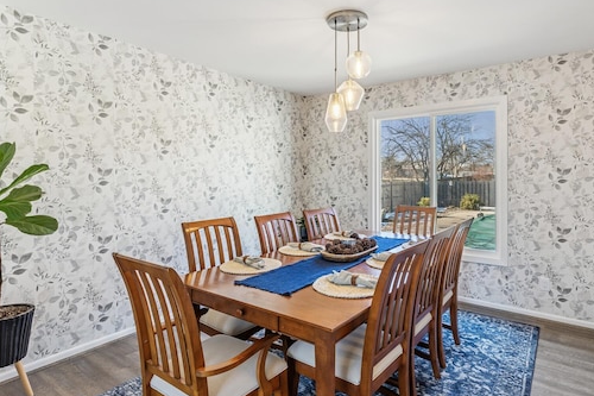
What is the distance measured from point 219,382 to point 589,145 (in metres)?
3.39

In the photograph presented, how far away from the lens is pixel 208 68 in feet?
11.8

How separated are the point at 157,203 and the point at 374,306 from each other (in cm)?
239

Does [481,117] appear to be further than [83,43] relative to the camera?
Yes

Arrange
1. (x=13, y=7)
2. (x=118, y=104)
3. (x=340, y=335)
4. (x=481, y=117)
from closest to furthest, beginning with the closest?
(x=340, y=335)
(x=13, y=7)
(x=118, y=104)
(x=481, y=117)

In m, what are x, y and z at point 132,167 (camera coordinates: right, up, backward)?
(-1.38, 0.27, -3.08)

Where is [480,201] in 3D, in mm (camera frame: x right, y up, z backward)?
(1931, -35, -3563)

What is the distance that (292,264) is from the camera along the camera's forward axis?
2.27 meters

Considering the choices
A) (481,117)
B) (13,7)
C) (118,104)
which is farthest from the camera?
(481,117)

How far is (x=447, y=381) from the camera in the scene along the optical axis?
225 cm

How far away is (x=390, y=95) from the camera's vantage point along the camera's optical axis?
4010mm

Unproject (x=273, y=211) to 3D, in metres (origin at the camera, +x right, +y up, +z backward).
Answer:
(-0.28, -0.16, -4.47)

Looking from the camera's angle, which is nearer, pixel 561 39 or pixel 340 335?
pixel 340 335

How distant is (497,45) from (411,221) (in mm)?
1718

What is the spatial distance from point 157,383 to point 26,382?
1243 mm

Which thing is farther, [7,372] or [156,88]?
[156,88]

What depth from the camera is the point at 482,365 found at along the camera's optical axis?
2403mm

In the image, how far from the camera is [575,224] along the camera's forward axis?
2959 mm

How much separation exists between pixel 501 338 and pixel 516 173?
1511 mm

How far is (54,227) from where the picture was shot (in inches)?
80.9

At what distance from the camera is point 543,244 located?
3112 mm

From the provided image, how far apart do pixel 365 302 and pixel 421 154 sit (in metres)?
2.79

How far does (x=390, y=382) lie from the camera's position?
2226 mm
